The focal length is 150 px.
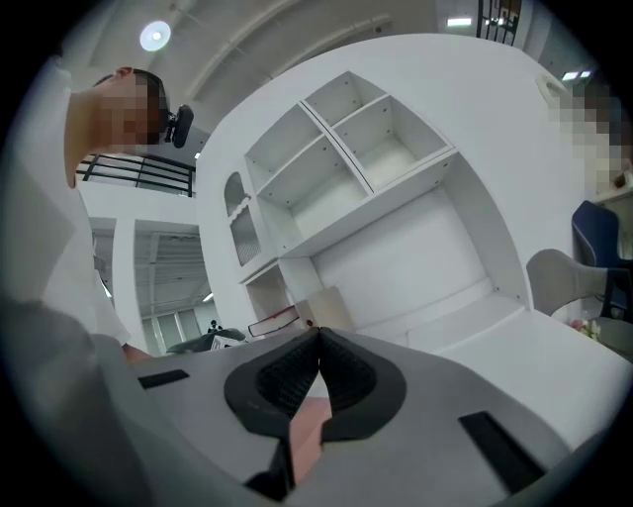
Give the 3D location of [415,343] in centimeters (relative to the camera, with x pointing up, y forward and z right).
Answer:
(-31.0, 42.5, 33.8)

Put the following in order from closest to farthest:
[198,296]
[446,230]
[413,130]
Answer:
[413,130] < [446,230] < [198,296]

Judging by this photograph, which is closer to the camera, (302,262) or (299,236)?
(302,262)

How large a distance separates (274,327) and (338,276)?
37.2 cm

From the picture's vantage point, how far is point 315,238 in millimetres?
520

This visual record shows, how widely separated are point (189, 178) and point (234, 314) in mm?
2326

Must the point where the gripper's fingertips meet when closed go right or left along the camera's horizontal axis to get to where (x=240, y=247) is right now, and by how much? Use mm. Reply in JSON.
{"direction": "left", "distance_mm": 370}

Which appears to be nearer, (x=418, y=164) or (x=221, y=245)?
(x=418, y=164)

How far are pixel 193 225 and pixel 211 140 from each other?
4.419 feet

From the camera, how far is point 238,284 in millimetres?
1080

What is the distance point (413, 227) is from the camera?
553mm

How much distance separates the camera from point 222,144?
1.368 meters

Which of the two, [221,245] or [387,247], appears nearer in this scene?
[387,247]

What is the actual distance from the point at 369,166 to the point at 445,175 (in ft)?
1.098

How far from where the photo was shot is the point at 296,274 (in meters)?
0.606

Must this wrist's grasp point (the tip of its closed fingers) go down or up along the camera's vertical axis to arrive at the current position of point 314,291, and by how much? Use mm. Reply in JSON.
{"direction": "down", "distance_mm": 112}

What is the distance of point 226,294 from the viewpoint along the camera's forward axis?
47.18 inches

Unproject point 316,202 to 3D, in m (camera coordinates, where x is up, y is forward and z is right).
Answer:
(0.274, 0.759, -0.017)

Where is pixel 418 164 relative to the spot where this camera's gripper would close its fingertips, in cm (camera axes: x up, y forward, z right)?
(30.2, 22.7, 28.3)

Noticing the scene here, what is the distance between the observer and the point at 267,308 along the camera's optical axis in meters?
0.721

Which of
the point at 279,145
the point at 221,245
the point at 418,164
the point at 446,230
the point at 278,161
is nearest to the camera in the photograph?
the point at 418,164

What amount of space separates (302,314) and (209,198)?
1.716m

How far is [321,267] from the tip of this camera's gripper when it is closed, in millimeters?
648

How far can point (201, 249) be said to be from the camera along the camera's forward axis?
2360 millimetres

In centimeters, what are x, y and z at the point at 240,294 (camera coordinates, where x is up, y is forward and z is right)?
(-31.3, 107.2, -61.5)

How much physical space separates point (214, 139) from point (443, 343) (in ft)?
9.667

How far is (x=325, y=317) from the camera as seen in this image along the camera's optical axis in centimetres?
52.3
